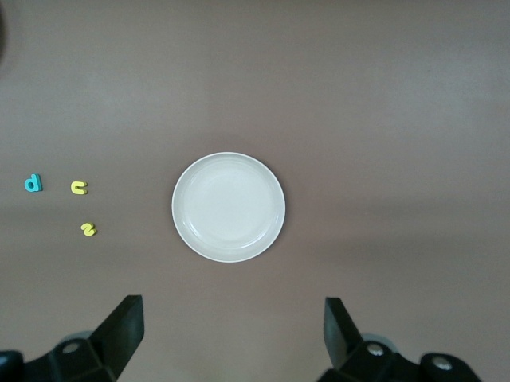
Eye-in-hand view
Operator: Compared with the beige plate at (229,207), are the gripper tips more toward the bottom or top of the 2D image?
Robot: Bottom.
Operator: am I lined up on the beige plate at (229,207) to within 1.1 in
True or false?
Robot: False.
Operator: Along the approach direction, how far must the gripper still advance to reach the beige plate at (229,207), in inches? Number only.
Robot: 15.6
